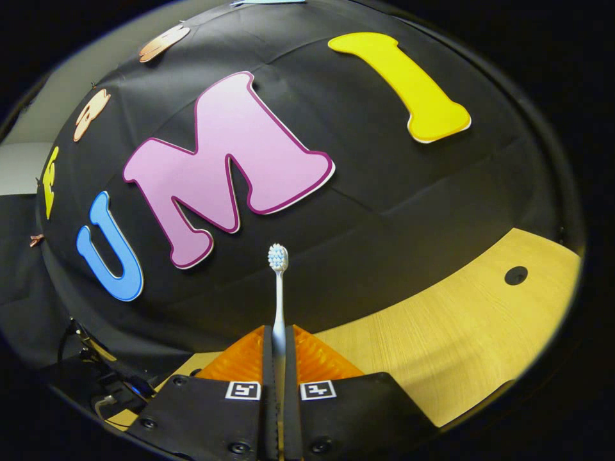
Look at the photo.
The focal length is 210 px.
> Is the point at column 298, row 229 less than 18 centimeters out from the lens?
No.
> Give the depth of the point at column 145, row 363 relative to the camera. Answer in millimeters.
477 millimeters.
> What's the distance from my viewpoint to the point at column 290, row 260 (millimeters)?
339 millimeters.
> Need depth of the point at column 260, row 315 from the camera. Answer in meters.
0.39 meters.
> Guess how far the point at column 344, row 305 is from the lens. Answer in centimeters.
37 centimeters.
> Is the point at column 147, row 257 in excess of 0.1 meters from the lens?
Yes.
